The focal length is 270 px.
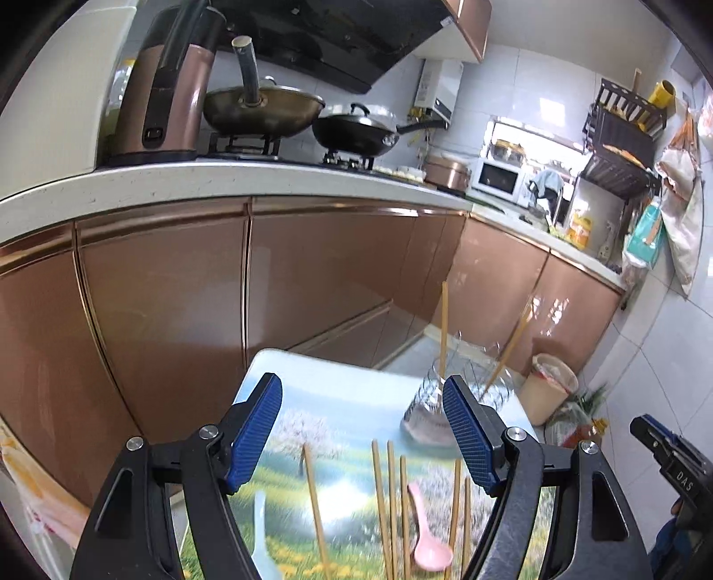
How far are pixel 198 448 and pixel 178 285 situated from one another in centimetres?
33.4

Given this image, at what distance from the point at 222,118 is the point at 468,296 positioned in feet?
4.26

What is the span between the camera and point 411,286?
1018 mm

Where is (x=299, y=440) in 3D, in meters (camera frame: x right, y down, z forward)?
(-0.093, 0.202, 0.365)

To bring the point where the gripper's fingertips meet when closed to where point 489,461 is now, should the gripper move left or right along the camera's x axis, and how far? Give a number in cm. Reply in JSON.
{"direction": "right", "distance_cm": 3.9}

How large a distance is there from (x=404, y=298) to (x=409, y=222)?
33.7cm

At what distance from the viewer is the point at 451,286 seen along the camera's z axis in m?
1.39

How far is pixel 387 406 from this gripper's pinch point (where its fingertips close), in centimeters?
36.9

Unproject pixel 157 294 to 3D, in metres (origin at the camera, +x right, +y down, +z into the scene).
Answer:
(-0.274, -0.013, 0.295)

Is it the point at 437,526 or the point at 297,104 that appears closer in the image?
the point at 437,526

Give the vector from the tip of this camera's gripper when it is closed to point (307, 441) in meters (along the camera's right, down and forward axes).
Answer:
(-0.080, 0.169, 0.236)

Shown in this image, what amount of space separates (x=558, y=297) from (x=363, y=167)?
3.388ft

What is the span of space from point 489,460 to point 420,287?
1068mm

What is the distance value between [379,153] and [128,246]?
0.82 meters

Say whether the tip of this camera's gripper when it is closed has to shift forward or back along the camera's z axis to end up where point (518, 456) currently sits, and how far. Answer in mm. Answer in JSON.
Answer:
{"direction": "back", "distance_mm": 68}

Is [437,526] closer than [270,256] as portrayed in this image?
Yes

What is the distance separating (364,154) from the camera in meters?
0.83

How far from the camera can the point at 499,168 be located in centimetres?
146.7

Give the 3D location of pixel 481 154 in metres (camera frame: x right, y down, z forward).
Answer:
(0.809, -1.008, 1.525)

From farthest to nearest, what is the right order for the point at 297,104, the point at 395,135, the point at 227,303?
the point at 395,135
the point at 297,104
the point at 227,303

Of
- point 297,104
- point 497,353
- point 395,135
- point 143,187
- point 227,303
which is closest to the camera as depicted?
point 143,187

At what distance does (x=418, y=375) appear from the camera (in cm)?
125.0

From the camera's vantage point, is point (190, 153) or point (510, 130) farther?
point (510, 130)

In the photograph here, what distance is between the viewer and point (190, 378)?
1.304 feet

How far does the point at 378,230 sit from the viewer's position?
66.2cm

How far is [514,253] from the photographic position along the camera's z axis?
3.752ft

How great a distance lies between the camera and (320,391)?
18.13 inches
